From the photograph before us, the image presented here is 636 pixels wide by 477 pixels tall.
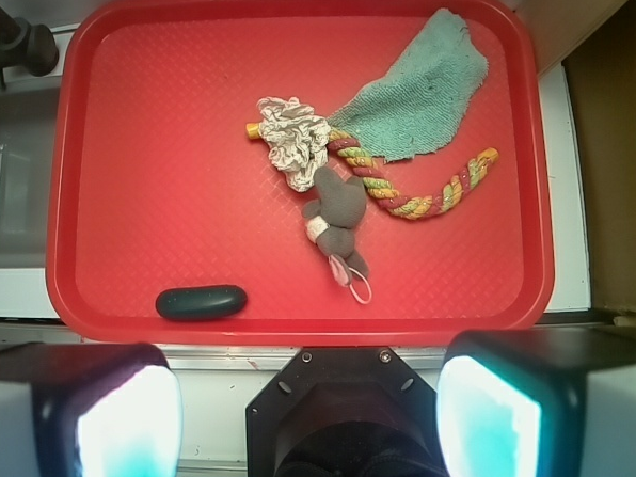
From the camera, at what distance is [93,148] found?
0.293 metres

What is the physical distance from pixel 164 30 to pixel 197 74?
0.189ft

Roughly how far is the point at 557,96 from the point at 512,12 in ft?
0.287

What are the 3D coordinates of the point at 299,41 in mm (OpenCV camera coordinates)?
(-16, -174, 303)

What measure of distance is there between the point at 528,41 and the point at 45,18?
0.451 meters

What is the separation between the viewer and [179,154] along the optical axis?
0.960 ft

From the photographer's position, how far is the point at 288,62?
301 millimetres

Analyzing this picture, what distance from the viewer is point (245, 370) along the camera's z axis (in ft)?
0.908

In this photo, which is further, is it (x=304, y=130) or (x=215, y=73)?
(x=215, y=73)

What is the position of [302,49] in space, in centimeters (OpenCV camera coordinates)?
(-1.3, -16.5, 30.3)

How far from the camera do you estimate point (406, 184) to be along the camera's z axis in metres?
0.292

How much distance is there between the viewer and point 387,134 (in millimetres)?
293

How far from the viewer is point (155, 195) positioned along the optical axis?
289 millimetres

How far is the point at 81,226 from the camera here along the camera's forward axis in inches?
11.26

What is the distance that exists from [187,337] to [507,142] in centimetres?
30.7

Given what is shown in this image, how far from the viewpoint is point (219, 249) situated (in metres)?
0.285

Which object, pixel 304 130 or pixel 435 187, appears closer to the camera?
pixel 304 130

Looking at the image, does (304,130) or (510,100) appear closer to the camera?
(304,130)

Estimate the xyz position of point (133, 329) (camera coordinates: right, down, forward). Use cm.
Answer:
(-14.8, 7.3, 27.1)

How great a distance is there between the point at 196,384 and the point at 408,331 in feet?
0.568

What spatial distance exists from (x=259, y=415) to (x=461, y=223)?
215 mm
